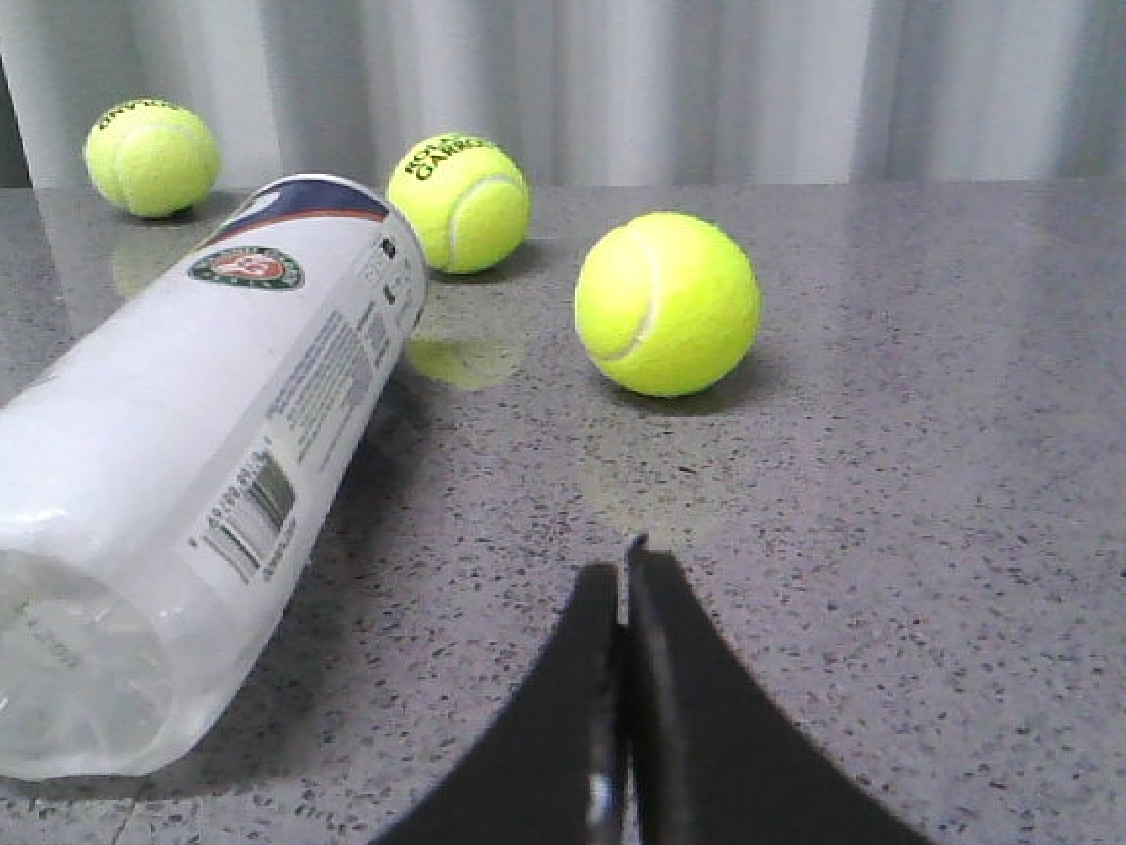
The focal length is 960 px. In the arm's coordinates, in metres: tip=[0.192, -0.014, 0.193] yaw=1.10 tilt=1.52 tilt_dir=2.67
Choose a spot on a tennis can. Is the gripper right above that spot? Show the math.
Tennis can: pixel (198, 458)
Going straight down, the gripper lands: below the picture
Error right in the picture ≈ -0.087 m
Error up in the picture ≈ 0.079 m
Picture right, in the arm's axes = (cos(yaw), sin(yaw)) = (cos(1.10), sin(1.10)) = (0.454, 0.891)
Picture up, in the arm's axes = (-sin(yaw), cos(yaw)) = (-0.891, 0.454)
Move = error right × picture right + error up × picture up = -0.087 × (0.454, 0.891) + 0.079 × (-0.891, 0.454) = (-0.110, -0.042) m
New position = tip + move = (0.192, -0.014) + (-0.110, -0.042) = (0.082, -0.056) m
Length of the move = √((-0.110)² + (-0.042)²) = 0.118 m
Lined up (within 0.02 m)? 0.118 ≥ 0.02, so no
